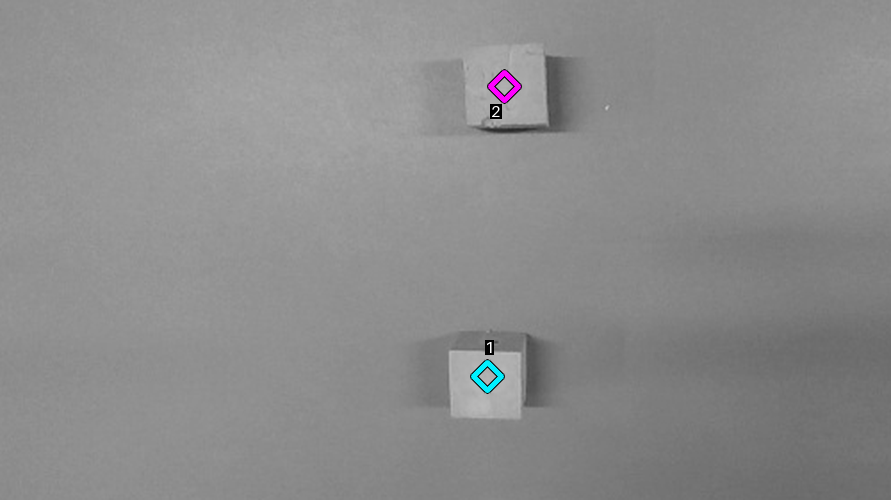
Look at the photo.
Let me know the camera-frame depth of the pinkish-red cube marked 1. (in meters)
0.569 metres.
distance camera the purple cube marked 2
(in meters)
0.517 metres.
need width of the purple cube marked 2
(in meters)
0.063 metres.
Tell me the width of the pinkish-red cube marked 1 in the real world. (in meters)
0.065 metres.
